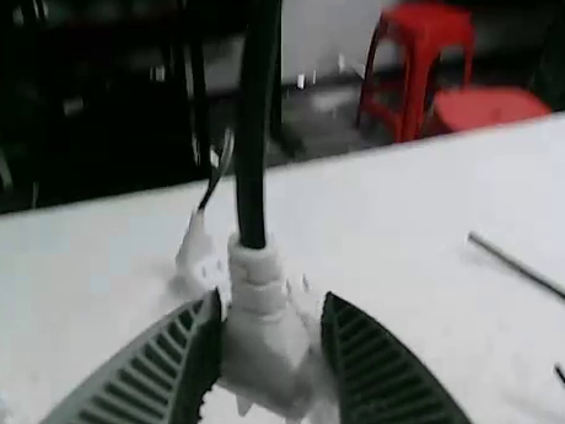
### the spot at (362, 262) vs the spot at (561, 160), which is further away
the spot at (561, 160)

### I'm trying to tell which is farther from the camera, the spot at (59, 321) or the white plug at pixel (263, 341).
the spot at (59, 321)

### Camera distance of the spot at (145, 381) in mm?
about 95 millimeters

